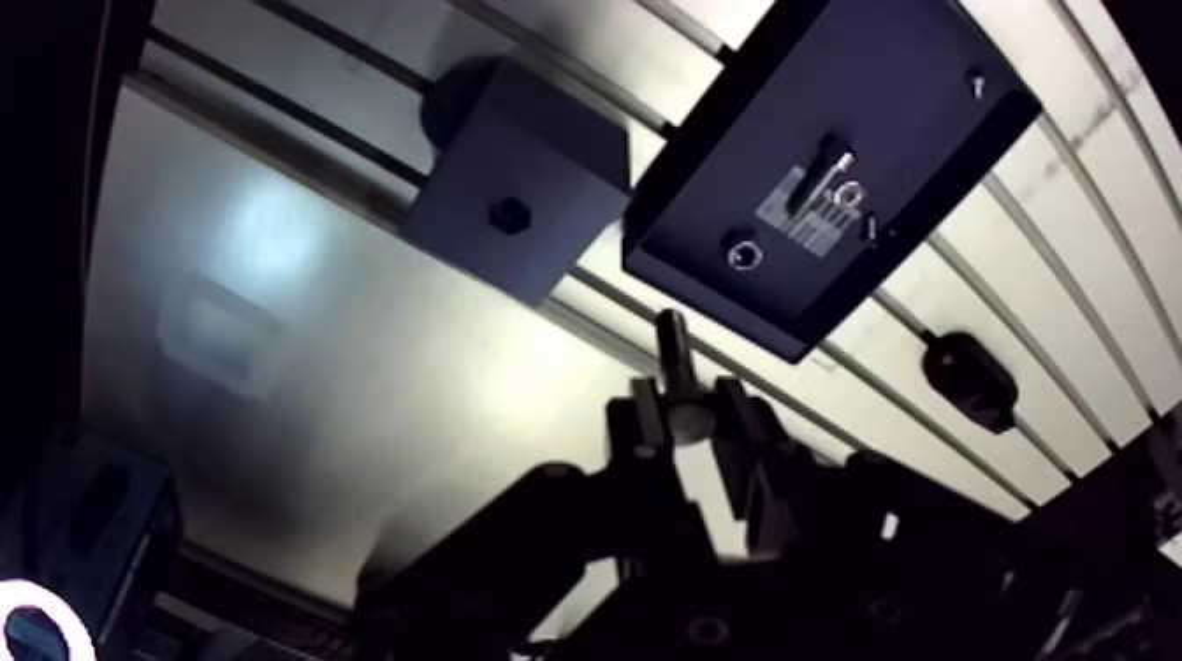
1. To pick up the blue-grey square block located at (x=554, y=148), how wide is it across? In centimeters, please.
Close to 7.3 cm.
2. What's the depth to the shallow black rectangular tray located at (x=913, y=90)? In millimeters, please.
About 289 mm from the camera.
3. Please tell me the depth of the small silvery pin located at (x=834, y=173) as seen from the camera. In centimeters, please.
I'd estimate 31.3 cm.
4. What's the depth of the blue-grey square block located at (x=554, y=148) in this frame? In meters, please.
It's roughly 0.266 m from the lens.
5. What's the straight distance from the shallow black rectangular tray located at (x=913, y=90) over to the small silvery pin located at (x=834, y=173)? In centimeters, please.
Estimated: 6.2 cm.
